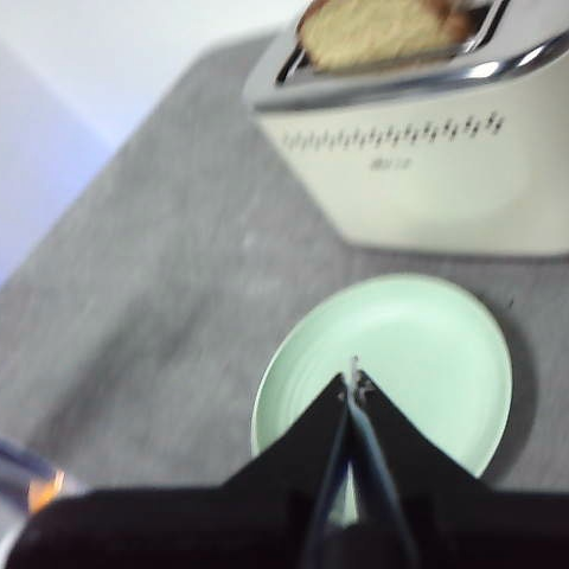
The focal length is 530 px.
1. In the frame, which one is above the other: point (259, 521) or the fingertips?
the fingertips
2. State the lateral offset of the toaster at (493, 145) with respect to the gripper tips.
right by 3.3 inches
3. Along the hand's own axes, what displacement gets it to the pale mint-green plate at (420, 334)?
right by 2.1 inches, down by 4.6 inches, forward by 10.2 inches
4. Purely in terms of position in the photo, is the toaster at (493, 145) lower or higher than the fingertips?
higher
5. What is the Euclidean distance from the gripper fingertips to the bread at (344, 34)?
10.6 inches
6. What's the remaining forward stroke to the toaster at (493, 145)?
8.3 inches
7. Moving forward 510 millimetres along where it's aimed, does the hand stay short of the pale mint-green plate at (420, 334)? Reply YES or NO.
NO
